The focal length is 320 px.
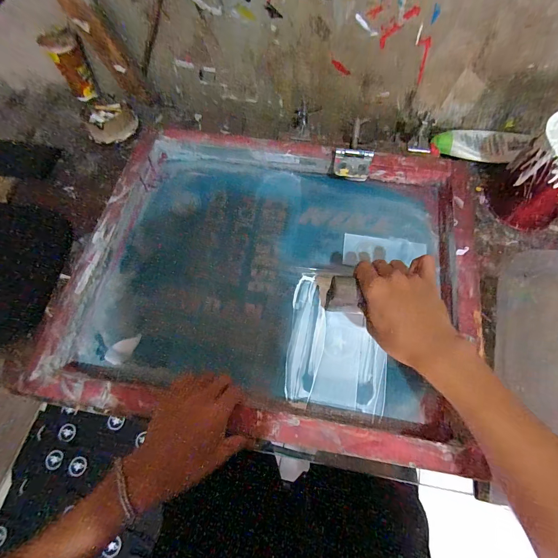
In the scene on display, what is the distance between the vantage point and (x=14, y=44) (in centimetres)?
70.6

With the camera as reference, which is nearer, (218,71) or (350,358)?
(350,358)

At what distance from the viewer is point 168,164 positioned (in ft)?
1.900

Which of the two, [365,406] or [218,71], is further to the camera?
[218,71]

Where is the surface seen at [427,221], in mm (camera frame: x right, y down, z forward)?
(242, -94, 525)

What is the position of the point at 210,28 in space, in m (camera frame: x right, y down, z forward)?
(-0.114, -0.415, 0.534)

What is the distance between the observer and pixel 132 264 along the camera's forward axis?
50.0 centimetres

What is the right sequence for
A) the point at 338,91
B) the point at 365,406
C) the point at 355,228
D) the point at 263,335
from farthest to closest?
1. the point at 338,91
2. the point at 355,228
3. the point at 263,335
4. the point at 365,406

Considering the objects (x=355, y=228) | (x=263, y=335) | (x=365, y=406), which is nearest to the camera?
(x=365, y=406)

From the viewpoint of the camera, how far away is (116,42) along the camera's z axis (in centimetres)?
57.0

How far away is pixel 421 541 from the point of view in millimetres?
420

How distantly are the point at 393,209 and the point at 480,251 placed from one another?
14.8 centimetres

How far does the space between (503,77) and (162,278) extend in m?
0.608

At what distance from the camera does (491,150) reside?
0.555 meters

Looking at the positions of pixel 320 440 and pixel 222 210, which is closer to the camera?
pixel 320 440

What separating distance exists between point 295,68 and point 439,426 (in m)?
0.598

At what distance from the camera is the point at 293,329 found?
1.496 feet

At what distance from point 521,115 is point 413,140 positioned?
18.3 centimetres

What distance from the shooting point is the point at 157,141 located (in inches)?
22.26

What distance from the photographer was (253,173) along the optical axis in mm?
576

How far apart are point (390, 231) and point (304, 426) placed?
0.325 metres

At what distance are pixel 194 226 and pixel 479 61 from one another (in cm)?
50.5

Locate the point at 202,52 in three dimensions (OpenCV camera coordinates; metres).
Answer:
(-0.136, -0.401, 0.572)
